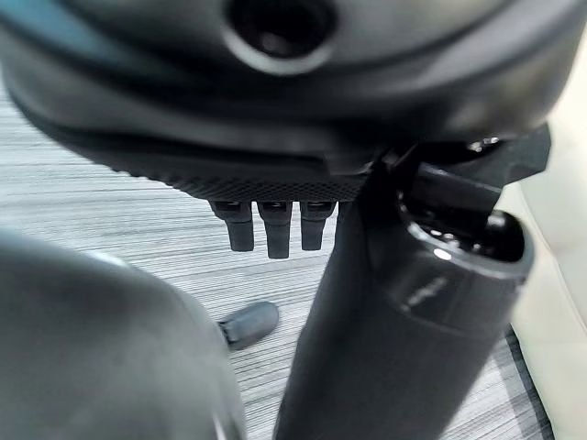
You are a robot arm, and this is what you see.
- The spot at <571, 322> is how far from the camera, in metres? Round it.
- Depth: 0.61 m.
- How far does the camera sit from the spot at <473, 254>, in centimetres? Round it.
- I'd say 6 cm.
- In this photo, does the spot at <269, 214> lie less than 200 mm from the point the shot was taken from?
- Yes
